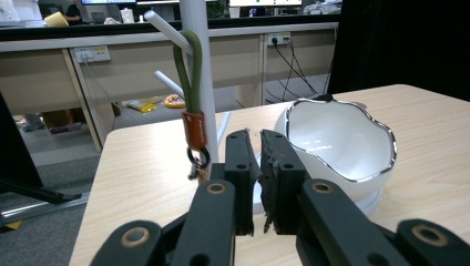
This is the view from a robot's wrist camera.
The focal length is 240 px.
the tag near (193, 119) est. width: 1.7 centimetres.
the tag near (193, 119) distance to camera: 20.2 centimetres.
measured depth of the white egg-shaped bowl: 32.6 centimetres.
